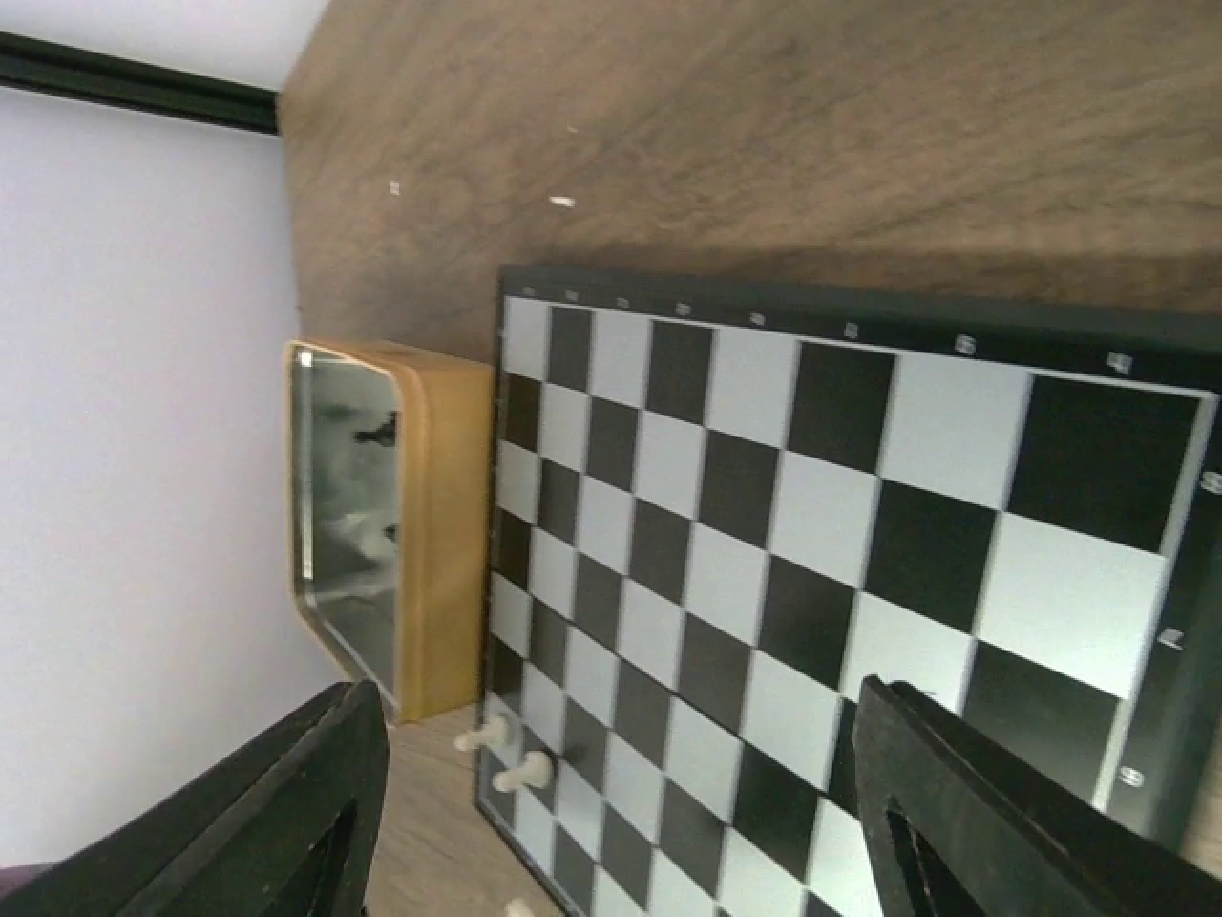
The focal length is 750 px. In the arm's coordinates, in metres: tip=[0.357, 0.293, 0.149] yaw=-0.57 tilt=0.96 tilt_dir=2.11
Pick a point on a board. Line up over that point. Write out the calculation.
Board: at (774, 495)
Where the gripper would land: (1033, 591)
Offset right in the image ≈ -0.072 m
Offset up in the image ≈ 0.016 m
Image right, in the arm's axes = (cos(yaw), sin(yaw)) = (cos(-0.57), sin(-0.57)) = (0.842, -0.540)
Image up, in the arm's axes = (-sin(yaw), cos(yaw)) = (0.540, 0.842)
Move = offset right · image right + offset up · image up = -0.072 · (0.842, -0.540) + 0.016 · (0.540, 0.842) = (-0.052, 0.052) m
New position = tip + move = (0.357, 0.293) + (-0.052, 0.052) = (0.305, 0.345) m
Length of the move = √((-0.052)² + 0.052²) = 0.074 m
Lined up before the move (within 0.02 m)? 0.074 ≥ 0.02, so no
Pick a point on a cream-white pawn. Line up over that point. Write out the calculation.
Cream-white pawn: at (537, 772)
Where the gripper would land: (1033, 591)
Offset right in the image ≈ -0.200 m
Offset up in the image ≈ -0.119 m
Image right, in the arm's axes = (cos(yaw), sin(yaw)) = (cos(-0.57), sin(-0.57)) = (0.842, -0.540)
Image up, in the arm's axes = (-sin(yaw), cos(yaw)) = (0.540, 0.842)
Move = offset right · image right + offset up · image up = -0.200 · (0.842, -0.540) + (-0.119) · (0.540, 0.842) = (-0.233, 0.008) m
New position = tip + move = (0.357, 0.293) + (-0.233, 0.008) = (0.124, 0.301) m
Length of the move = √((-0.233)² + 0.008²) = 0.233 m
Lined up before the move (within 0.02 m)? 0.233 ≥ 0.02, so no
